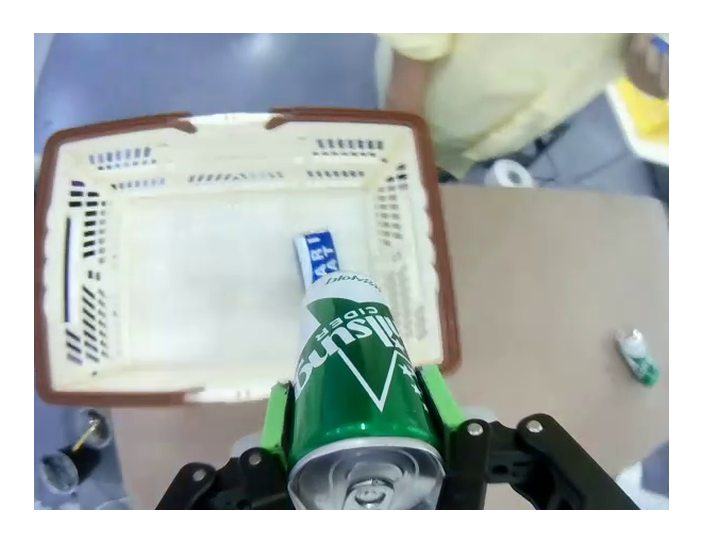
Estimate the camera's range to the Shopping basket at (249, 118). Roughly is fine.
316 millimeters
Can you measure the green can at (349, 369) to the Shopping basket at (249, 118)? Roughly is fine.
272 millimeters
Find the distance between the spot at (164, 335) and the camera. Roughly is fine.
448 millimeters
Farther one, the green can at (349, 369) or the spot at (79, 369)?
the spot at (79, 369)
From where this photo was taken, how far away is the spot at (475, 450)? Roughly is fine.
95 millimeters
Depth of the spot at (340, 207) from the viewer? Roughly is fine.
538 millimeters
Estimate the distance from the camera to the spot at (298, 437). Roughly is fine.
109 millimeters
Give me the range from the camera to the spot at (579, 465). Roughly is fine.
82 millimeters
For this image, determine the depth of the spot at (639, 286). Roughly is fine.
767 millimeters
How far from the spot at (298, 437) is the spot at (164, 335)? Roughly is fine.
407 millimeters
